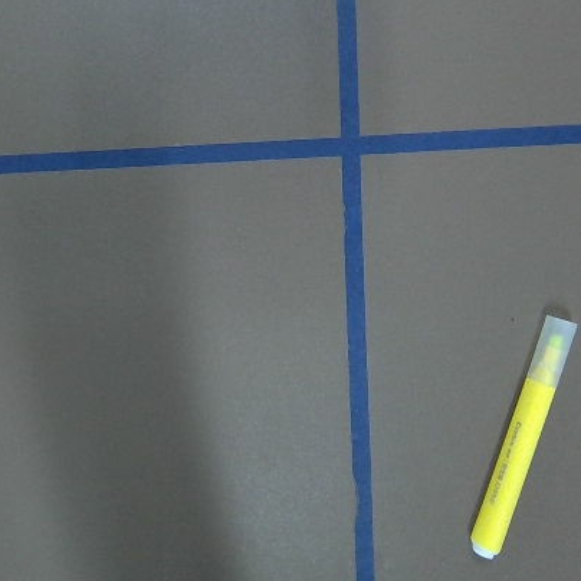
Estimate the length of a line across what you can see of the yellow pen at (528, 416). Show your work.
True size ≈ 13.2 cm
Edges: (481, 555), (562, 320)
Apparent size = √((562 − 481)² + (555 − 320)²) = 249 px
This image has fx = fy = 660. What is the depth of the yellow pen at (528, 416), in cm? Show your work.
Depth = focal length × true size ÷ apparent size = 660 × 13.2 ÷ 249 = 35.0 cm
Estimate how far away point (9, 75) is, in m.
0.368
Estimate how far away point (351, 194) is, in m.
0.359
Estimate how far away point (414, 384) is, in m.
0.361
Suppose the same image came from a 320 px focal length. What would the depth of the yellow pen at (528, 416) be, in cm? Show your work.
Depth = focal length × true size ÷ apparent size = 320 × 13.2 ÷ 249 = 17.0 cm
